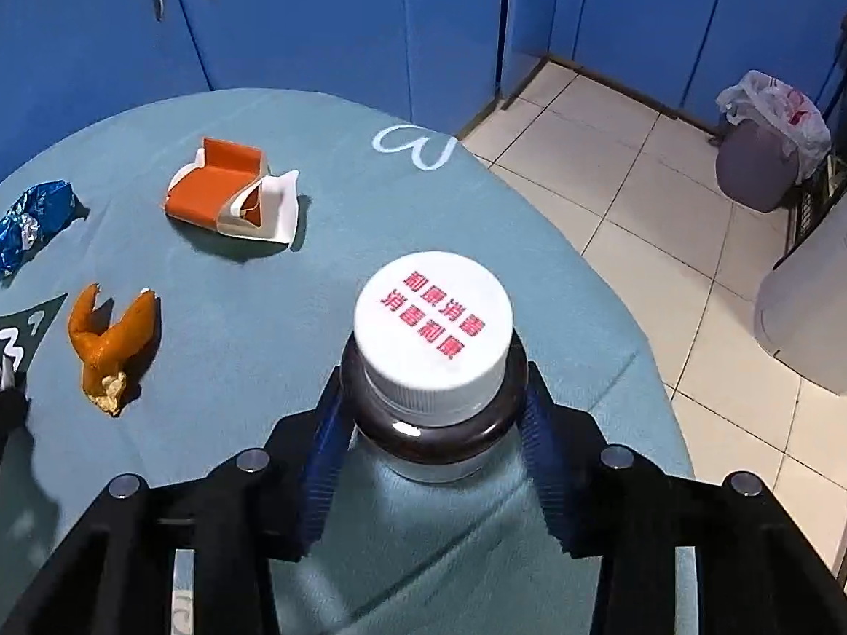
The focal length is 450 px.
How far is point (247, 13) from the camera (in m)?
0.446
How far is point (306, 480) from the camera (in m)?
0.073
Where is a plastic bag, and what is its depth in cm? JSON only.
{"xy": [764, 100], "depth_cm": 81.3}
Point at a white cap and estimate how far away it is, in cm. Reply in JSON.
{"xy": [432, 317], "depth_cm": 8.1}
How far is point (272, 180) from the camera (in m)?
0.172
